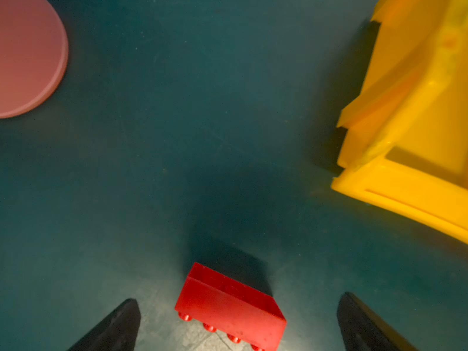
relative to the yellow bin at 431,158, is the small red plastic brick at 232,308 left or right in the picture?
left

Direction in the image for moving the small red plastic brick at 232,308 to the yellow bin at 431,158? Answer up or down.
up

